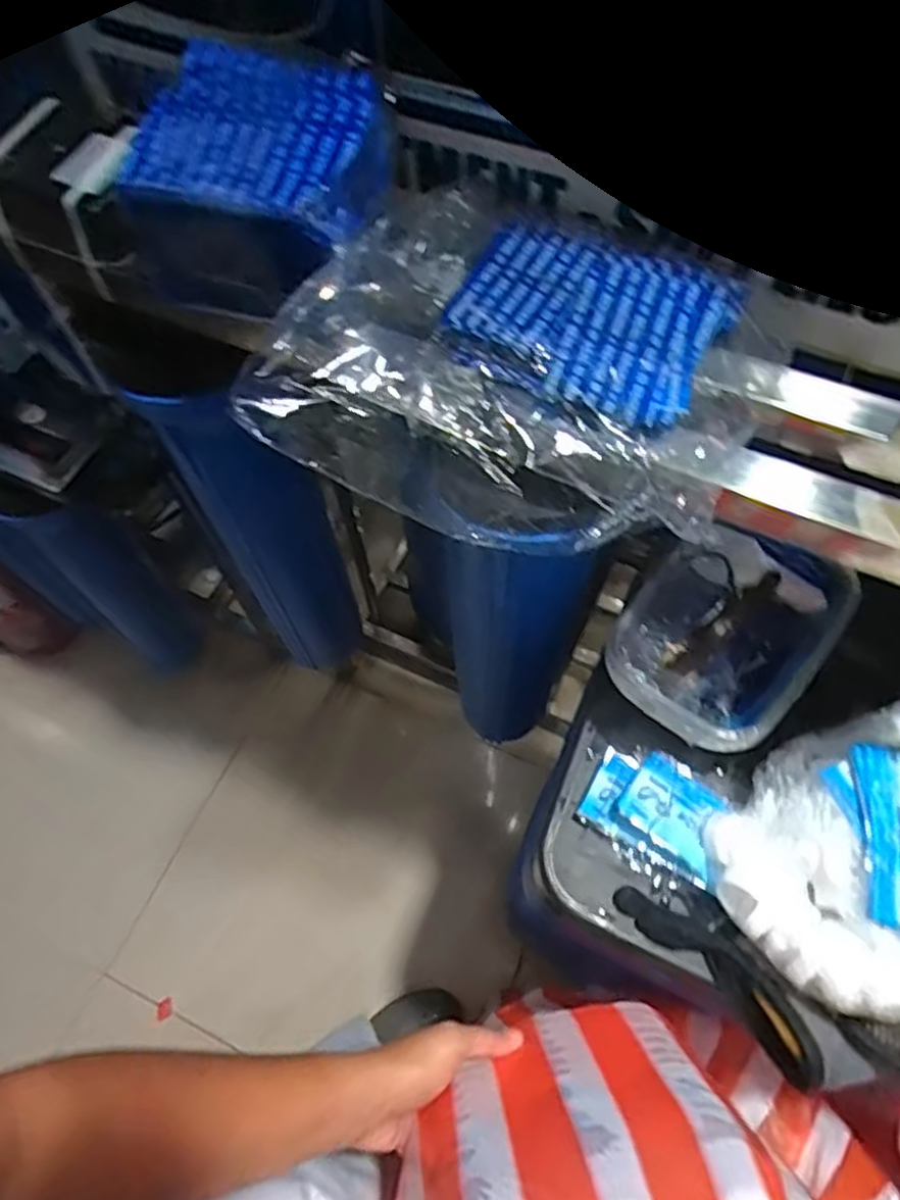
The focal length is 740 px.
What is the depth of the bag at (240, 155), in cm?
34.5
